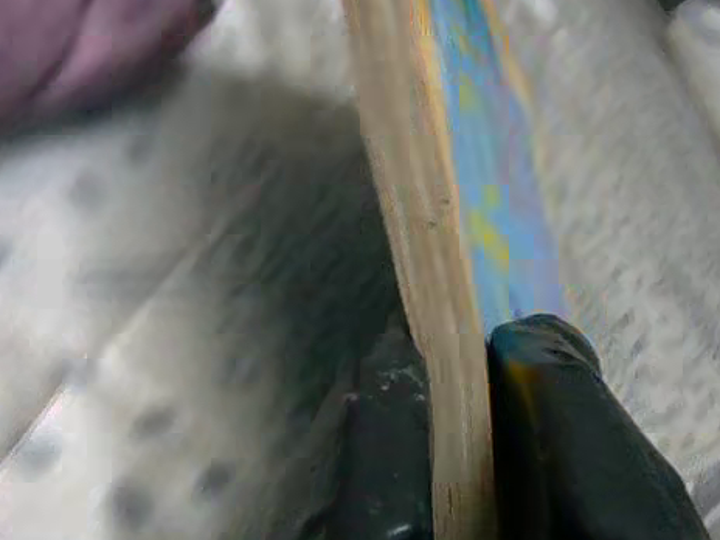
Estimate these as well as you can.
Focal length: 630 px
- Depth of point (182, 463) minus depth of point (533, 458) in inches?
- ~1.5 in
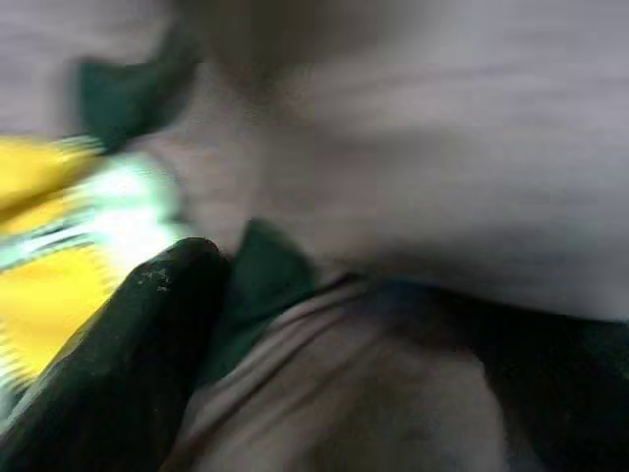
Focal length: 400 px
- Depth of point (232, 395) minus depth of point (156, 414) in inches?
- ~1.0 in
